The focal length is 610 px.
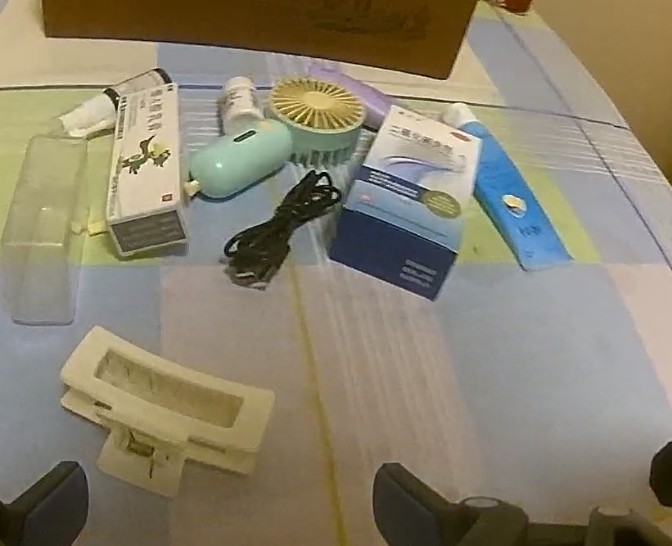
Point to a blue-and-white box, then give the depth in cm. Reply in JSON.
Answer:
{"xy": [412, 203], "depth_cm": 32.4}

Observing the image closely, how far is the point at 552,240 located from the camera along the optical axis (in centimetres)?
39.5

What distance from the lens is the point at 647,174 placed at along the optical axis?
50.3cm

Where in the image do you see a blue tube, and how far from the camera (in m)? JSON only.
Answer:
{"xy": [506, 191], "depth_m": 0.408}

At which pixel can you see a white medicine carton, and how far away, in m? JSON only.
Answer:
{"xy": [147, 166], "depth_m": 0.306}

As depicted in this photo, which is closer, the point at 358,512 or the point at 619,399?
the point at 358,512

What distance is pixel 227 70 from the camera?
44.4 cm

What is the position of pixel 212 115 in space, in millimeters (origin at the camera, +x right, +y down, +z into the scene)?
(-82, -109, 404)

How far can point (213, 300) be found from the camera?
0.990ft

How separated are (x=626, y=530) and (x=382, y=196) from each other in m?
0.25

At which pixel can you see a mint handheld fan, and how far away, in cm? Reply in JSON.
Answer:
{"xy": [289, 142], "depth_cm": 36.6}

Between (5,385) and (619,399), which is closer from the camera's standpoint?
(5,385)

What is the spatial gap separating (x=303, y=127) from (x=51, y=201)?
161 mm

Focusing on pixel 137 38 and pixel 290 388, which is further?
pixel 137 38

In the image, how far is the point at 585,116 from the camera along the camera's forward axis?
1.773 ft

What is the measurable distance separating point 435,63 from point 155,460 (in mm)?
399

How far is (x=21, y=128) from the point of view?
1.174 ft

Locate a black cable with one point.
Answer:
(281, 232)

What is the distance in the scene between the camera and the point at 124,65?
1.393 ft

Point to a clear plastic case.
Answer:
(45, 227)

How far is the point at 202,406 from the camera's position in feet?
0.78

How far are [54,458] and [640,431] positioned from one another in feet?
1.01

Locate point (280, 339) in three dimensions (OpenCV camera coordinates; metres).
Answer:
(-0.027, 0.032, 0.296)
